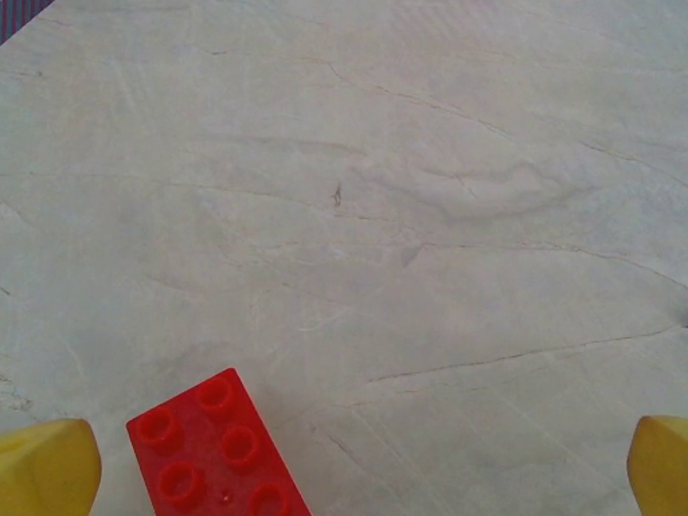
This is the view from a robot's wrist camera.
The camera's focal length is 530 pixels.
<question>Who's closer to the camera, the spot at [23, 410] or the spot at [242, 156]?</question>
<answer>The spot at [23, 410]</answer>
<question>Calculate the distance from the spot at [394, 249] to the spot at [485, 55]. (Unit: millimeters) A rough figure will do. Write numbers in words.</question>
<answer>One hundred forty-six millimetres</answer>
<question>So how far is the spot at [444, 268] from the spot at [23, 410] in millimeters? A rough figure will do. Write numbers in words.</question>
<answer>One hundred forty-four millimetres</answer>
